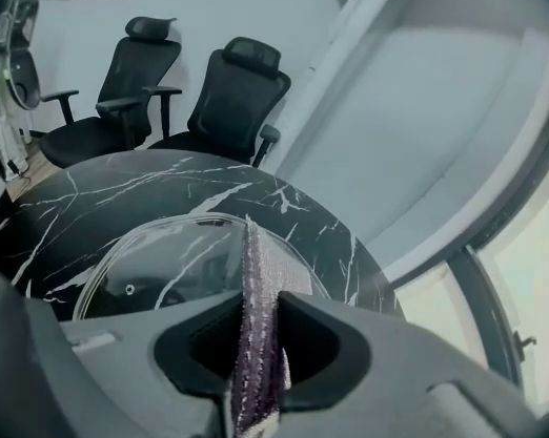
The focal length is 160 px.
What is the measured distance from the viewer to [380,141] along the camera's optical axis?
1.533 ft

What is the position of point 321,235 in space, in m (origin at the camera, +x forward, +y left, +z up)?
(0.352, -0.106, -0.039)

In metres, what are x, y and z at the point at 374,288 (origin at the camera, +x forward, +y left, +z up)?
(0.317, -0.231, -0.160)

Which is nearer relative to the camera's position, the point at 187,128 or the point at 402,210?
the point at 402,210

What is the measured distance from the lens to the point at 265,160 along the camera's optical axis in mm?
798

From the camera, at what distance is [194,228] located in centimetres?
21.2

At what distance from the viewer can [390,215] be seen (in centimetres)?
40.4

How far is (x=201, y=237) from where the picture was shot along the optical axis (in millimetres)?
208

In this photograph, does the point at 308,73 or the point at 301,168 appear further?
the point at 301,168

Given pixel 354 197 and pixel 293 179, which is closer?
pixel 354 197

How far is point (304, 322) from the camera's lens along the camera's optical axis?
2.96 inches

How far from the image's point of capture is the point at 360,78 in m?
0.57

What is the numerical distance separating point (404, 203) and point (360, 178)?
0.20m

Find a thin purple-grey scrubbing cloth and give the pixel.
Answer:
(252,278)

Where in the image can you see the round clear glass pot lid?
(149, 258)

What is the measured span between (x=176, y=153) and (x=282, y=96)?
821 mm

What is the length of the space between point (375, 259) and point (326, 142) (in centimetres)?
61.9

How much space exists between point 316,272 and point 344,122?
2.361ft

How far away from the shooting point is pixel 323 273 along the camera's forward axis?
0.28 meters
